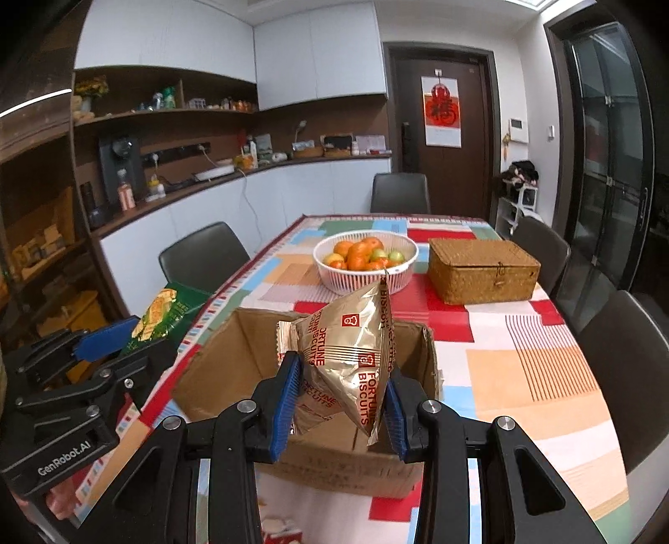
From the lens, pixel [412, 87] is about 67.5 in away.
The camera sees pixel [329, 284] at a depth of 23.6 in.
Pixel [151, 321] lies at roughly 5.3 in from the camera.
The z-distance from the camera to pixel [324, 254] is 26.5 in.
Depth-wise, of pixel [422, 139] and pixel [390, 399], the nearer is pixel [390, 399].
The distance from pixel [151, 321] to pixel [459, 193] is 100.4 in.
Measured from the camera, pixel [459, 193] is 84.5 in away.
